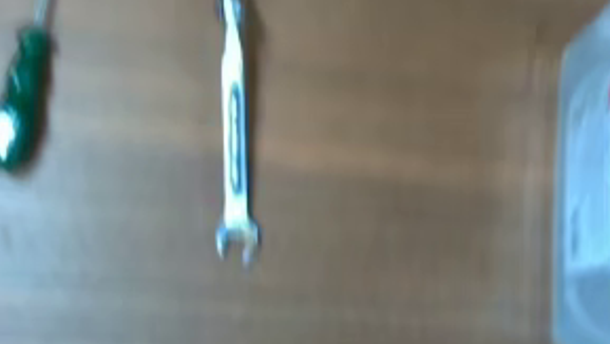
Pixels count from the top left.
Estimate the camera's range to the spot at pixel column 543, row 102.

About 35.9 centimeters

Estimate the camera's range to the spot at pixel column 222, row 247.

About 33.3 centimeters

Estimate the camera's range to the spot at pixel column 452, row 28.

About 36.4 centimeters

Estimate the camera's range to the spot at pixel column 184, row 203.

About 33.7 centimeters

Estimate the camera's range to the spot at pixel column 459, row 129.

About 35.4 centimeters

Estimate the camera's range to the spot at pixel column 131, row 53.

About 35.0 centimeters

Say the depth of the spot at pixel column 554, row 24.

About 36.9 centimeters

